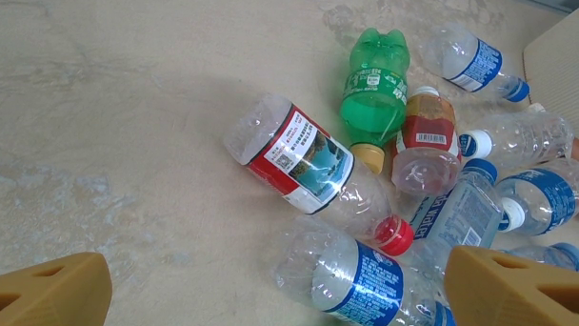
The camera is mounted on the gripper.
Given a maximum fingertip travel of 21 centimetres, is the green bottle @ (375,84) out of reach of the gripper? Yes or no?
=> Yes
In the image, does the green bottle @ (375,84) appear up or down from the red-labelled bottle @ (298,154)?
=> up
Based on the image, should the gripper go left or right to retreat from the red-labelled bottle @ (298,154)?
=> left
